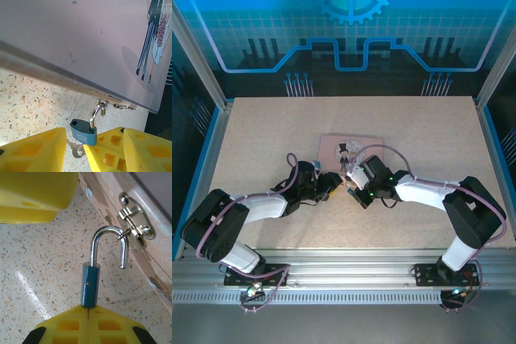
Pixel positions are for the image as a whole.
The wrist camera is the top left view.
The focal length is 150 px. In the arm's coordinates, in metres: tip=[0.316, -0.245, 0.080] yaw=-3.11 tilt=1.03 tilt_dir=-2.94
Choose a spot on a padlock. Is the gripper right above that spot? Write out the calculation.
Padlock: pixel (83, 132)
Spot straight below the gripper: (27, 107)
Error right in the picture: about 0.022 m
Error up in the picture: about -0.024 m
Picture right, in the arm's axes = (cos(yaw), sin(yaw)) = (cos(-3.11), sin(-3.11)) = (-1.000, -0.032)
Picture up, in the arm's axes = (-sin(yaw), cos(yaw)) = (0.032, -1.000)
Move = error right * picture right + error up * picture up = 0.022 * (-1.000, -0.032) + (-0.024) * (0.032, -1.000) = (-0.023, 0.023) m
New position = tip + move = (0.316, -0.245) + (-0.023, 0.023) = (0.293, -0.222) m
Distance to move = sqrt((-0.023)^2 + 0.023^2) = 0.033 m
Lined up (within 0.02 m)? 0.033 >= 0.02, so no
